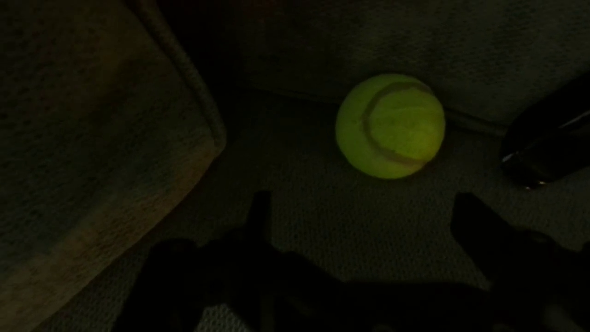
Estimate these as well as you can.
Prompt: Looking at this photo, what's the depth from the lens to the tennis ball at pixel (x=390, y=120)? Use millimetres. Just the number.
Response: 181

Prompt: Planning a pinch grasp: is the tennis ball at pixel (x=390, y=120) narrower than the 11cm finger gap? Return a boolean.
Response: true

